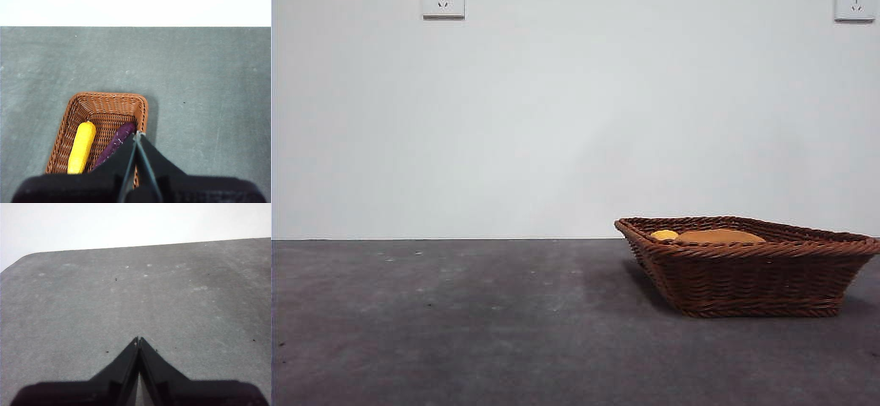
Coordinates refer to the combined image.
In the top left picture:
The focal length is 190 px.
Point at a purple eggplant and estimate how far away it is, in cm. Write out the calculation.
Pixel: (114, 144)
Opposite edges: (95, 162), (133, 122)
Size in pixels = √((133 − 95)² + (162 − 122)²) = 55 px
Actual size ≈ 11.8 cm
Distance from the camera = focal length × actual size / size in pixels = 190 × 11.8 / 55 = 40.8 cm
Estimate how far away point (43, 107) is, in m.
0.538
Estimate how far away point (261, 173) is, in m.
0.406
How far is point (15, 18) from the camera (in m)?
0.700
